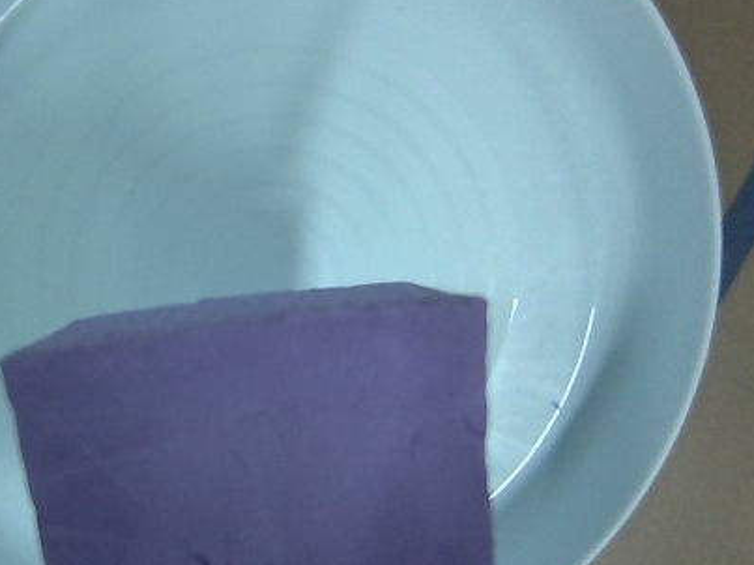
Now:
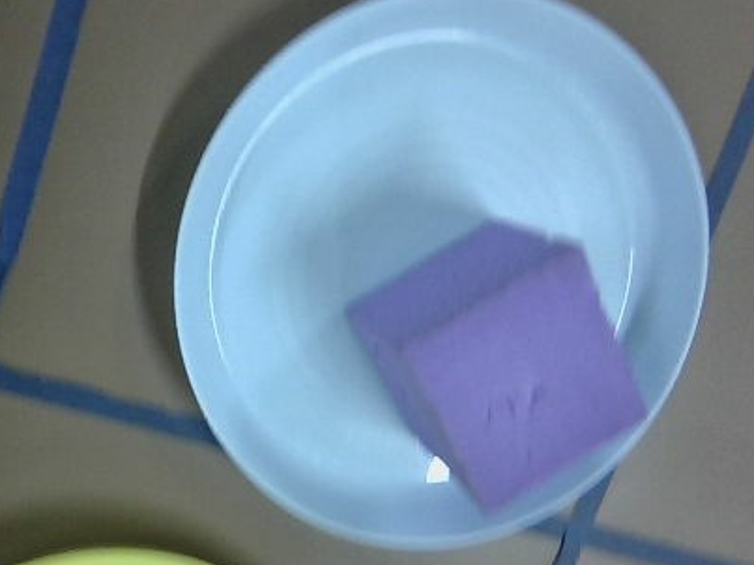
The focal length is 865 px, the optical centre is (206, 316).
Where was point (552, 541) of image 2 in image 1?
out of view
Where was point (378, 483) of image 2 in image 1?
out of view
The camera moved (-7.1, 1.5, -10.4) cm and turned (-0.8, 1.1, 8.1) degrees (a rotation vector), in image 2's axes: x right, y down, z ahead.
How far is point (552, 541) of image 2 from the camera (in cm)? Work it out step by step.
Same point in image 1: out of view, so can't triangulate
Estimated depth: about 34.6 cm
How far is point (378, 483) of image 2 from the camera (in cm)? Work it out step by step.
Same point in image 1: out of view, so can't triangulate
Estimated depth: about 32.5 cm
